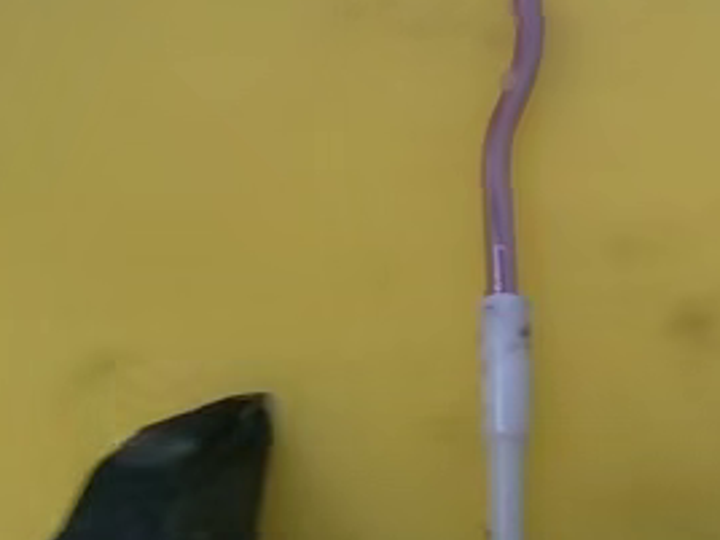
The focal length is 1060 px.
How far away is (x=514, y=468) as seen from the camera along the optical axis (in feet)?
0.329

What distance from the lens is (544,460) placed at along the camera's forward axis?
0.331ft

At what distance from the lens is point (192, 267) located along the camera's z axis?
0.111m

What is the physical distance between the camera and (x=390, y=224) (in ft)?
0.371

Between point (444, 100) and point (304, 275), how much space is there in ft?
0.090

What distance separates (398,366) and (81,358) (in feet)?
0.103

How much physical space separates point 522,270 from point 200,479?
41mm

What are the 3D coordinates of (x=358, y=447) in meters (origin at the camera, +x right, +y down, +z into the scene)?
(0.000, 0.017, 0.102)

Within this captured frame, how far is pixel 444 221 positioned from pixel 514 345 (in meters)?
0.016

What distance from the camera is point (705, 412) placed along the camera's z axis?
0.103 meters

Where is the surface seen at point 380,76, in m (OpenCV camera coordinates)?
(0.002, -0.022, 0.123)

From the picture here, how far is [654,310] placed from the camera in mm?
108

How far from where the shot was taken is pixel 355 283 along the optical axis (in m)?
0.110

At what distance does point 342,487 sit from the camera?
10.0 centimetres

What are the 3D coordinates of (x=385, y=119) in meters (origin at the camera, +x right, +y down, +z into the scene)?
(0.003, -0.017, 0.120)

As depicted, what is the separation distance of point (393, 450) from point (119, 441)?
0.026 meters

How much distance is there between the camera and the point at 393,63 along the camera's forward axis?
0.406 ft

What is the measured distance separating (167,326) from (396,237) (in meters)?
0.025
